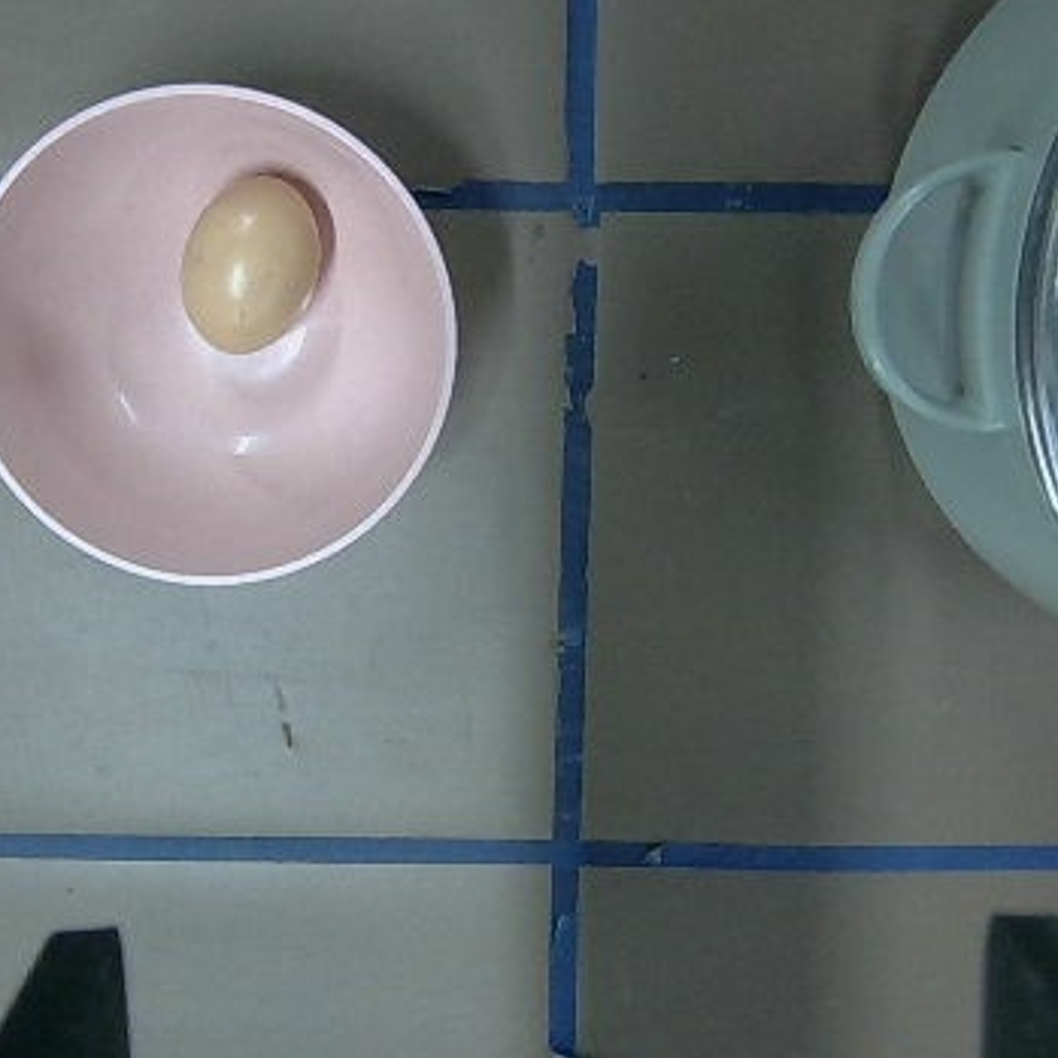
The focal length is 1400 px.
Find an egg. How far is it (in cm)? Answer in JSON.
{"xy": [250, 277], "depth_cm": 44.2}
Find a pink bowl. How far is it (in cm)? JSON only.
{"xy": [180, 459], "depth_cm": 47.4}
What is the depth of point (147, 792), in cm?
51.2
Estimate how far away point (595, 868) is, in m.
0.52
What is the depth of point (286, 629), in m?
0.50
